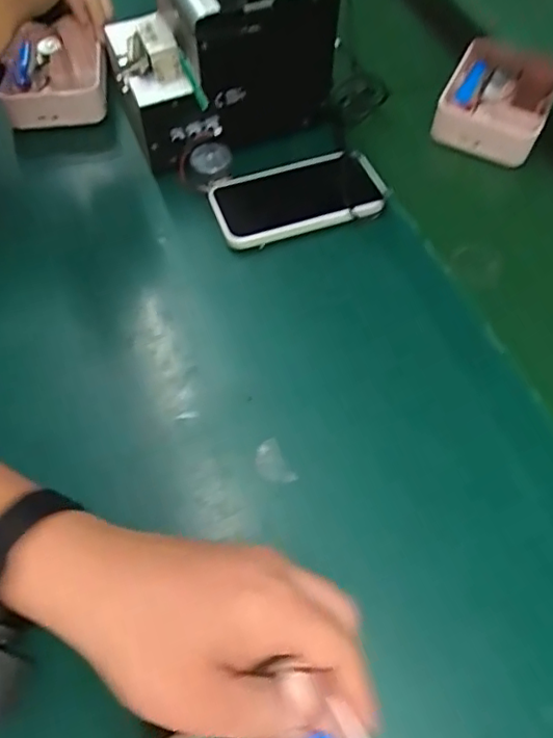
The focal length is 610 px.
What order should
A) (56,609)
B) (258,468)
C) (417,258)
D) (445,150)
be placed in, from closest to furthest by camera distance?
(56,609)
(258,468)
(417,258)
(445,150)

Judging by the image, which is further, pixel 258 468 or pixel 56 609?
pixel 258 468

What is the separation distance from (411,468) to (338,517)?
0.217ft

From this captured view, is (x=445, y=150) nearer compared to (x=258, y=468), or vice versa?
(x=258, y=468)

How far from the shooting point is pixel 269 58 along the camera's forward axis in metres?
0.497

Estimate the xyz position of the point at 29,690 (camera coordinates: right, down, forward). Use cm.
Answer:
(-11.2, 14.4, 28.5)

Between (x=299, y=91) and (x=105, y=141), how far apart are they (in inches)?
7.70

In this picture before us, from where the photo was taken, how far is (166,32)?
1.617 feet

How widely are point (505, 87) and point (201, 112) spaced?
0.309 m

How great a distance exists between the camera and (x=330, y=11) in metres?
0.485

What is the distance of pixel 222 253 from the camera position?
1.721ft

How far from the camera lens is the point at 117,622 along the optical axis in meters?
0.286

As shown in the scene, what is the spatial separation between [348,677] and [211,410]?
0.206 m

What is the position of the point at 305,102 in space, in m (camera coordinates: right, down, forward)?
(0.027, -0.250, 0.557)

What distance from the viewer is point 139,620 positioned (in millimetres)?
287

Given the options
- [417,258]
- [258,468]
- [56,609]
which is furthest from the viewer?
[417,258]

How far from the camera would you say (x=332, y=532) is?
1.447 ft

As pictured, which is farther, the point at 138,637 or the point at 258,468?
the point at 258,468

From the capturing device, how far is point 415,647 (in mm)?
404

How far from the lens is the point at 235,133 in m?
0.553

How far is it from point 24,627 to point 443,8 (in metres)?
1.339

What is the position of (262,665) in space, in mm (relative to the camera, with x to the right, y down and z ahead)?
(-7, 138, 300)

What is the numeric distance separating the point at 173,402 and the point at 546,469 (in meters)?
0.269
